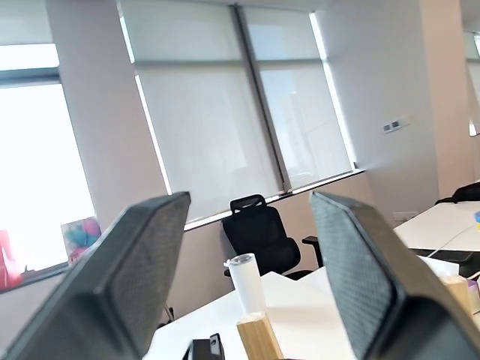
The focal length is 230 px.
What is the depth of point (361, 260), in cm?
6.5
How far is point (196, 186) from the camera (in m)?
1.846
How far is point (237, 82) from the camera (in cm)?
207.5
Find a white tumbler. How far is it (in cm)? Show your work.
Position in the image: (242, 266)
Endpoints: (234, 287), (260, 280)
Size in pixels = √((260 - 234)² + (287 - 280)²) = 27 px
True size ≈ 8.0 cm
Distance from the camera = focal length × true size / size in pixels = 230 × 8.0 / 27 = 68.1 cm
